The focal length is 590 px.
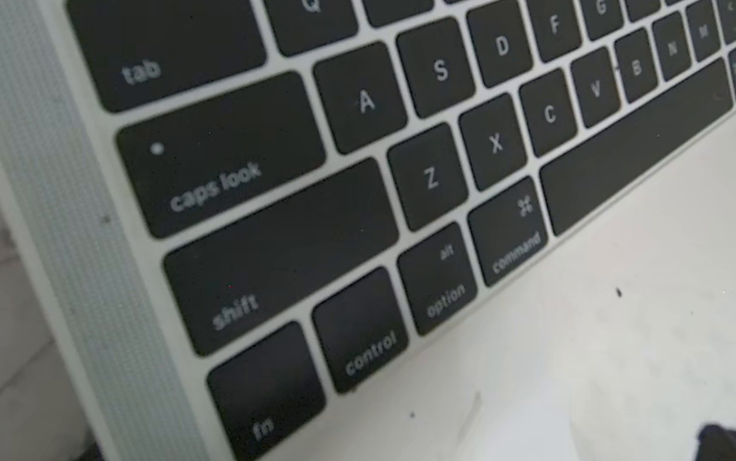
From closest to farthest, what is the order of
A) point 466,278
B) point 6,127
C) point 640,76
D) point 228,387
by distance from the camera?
point 6,127
point 228,387
point 466,278
point 640,76

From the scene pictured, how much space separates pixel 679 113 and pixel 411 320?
109mm

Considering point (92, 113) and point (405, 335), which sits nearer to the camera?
point (92, 113)

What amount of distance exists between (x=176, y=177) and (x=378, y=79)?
40 millimetres

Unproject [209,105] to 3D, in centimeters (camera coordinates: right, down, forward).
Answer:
(-2.5, -1.9, 9.4)

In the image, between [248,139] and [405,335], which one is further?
[405,335]

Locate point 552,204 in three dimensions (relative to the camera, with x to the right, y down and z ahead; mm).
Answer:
(45, -6, 139)

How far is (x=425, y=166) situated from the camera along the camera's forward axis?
0.386ft

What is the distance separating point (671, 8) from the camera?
0.160 m

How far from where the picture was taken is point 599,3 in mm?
142

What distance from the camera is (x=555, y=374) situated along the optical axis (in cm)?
14.7

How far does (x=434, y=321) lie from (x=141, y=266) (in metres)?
0.058

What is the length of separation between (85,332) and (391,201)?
0.054 meters

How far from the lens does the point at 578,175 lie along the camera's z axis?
14.4 centimetres

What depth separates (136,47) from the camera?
87 mm

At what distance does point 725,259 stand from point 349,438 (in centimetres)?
14.4

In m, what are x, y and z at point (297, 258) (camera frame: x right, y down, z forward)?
(-0.012, 0.004, 0.105)

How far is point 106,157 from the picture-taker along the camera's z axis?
0.088 meters

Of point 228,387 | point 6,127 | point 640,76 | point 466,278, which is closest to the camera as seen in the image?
point 6,127

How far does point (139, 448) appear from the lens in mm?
97

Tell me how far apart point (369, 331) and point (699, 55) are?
0.135 m

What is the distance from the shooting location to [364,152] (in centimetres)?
11.0

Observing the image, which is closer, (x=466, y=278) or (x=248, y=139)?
(x=248, y=139)
